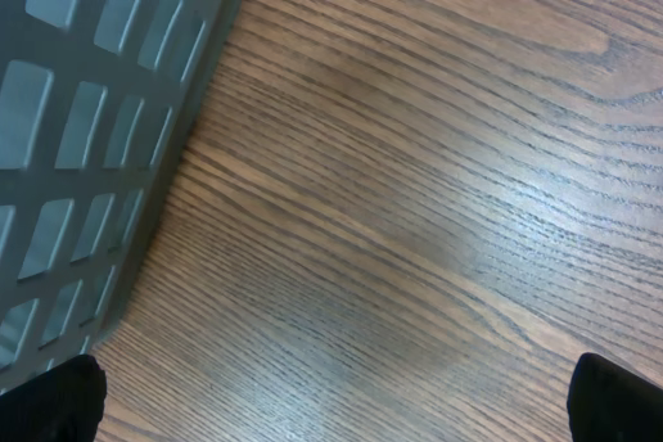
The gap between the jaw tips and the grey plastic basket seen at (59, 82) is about 4.0in.
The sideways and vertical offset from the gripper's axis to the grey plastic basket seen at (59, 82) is 2.7in left and 2.4in up.
